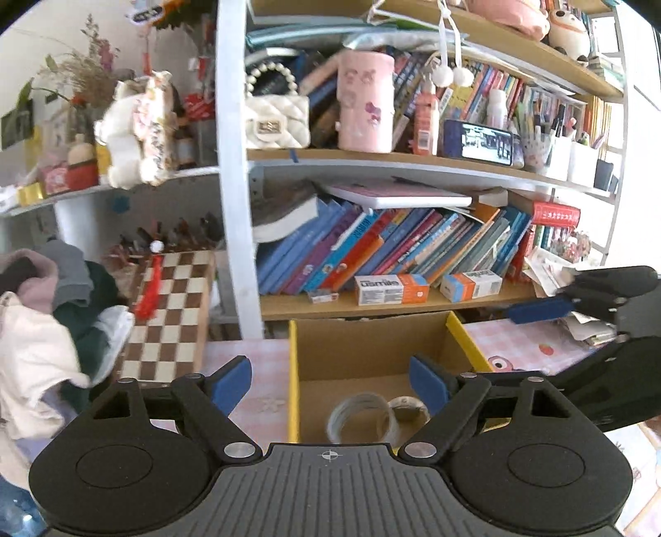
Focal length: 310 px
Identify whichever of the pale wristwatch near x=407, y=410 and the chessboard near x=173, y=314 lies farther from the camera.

the chessboard

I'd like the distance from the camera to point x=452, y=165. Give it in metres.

around 0.486 metres

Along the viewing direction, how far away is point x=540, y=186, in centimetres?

around 80.7 centimetres

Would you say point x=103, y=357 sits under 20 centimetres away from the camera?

no

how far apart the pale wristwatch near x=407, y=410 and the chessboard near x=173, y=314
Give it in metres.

around 0.383 metres

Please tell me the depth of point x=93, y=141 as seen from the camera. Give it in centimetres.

around 41.7 centimetres

